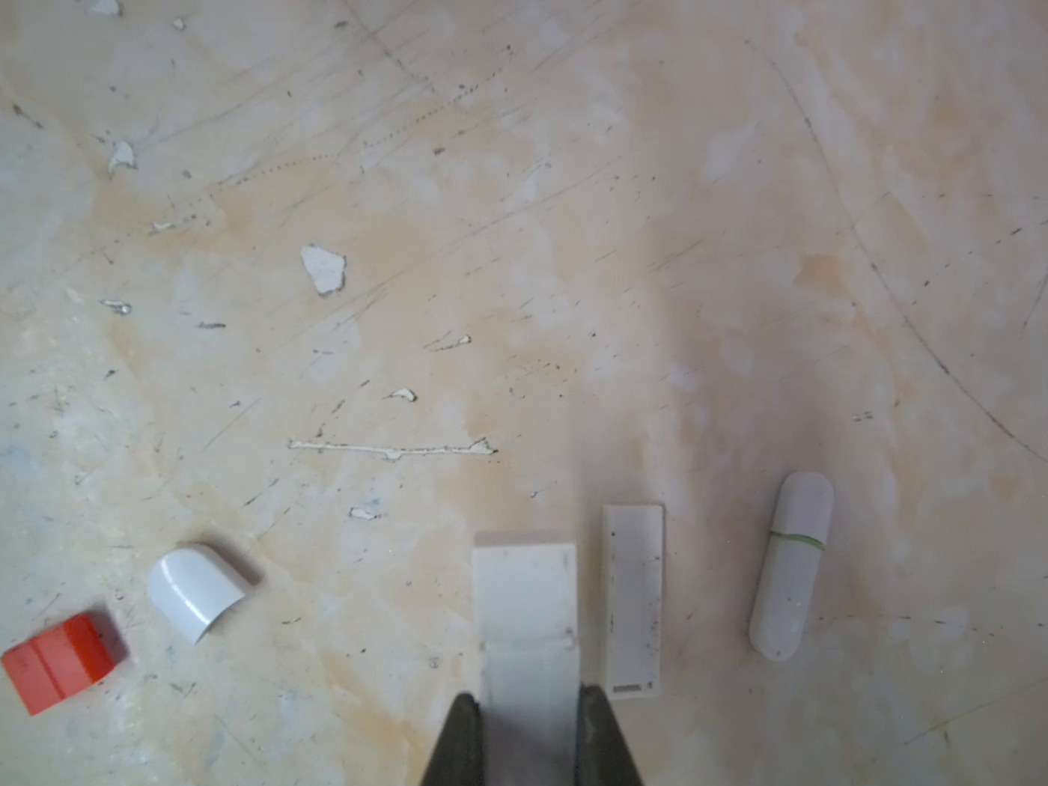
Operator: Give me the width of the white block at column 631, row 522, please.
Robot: 18 mm
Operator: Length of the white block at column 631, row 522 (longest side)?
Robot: 57 mm
